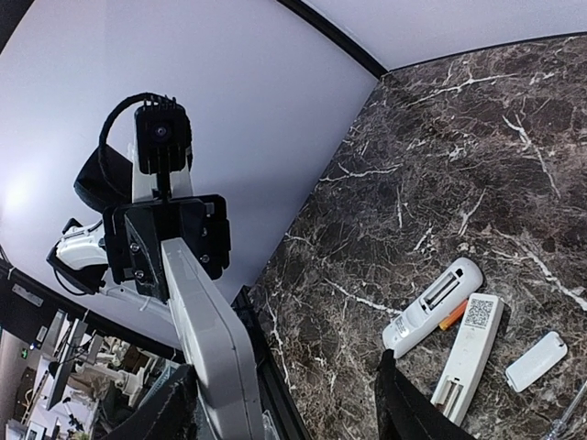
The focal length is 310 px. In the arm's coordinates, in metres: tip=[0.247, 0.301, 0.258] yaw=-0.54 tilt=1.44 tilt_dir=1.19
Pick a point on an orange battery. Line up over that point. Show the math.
Orange battery: at (455, 315)
Going straight down, the gripper lands at: (285, 380)
Gap right in the picture ≈ -0.013 m, ignoring height (the point only appears right of the landing spot because of the viewpoint)
Gap up in the picture ≈ 0.126 m
Picture right, in the arm's axes = (cos(yaw), sin(yaw)) = (cos(-0.54), sin(-0.54)) = (0.858, -0.514)
Picture up, in the arm's axes = (-sin(yaw), cos(yaw)) = (0.514, 0.858)
Move = gap right × picture right + gap up × picture up = -0.013 × (0.858, -0.514) + 0.126 × (0.514, 0.858) = (0.054, 0.115) m
Goal = tip + move = (0.247, 0.301) + (0.054, 0.115) = (0.301, 0.416) m
Distance to move = √(0.054² + 0.115²) = 0.127 m
Lined up before moving (within 0.02 m)? 0.127 ≥ 0.02, so no
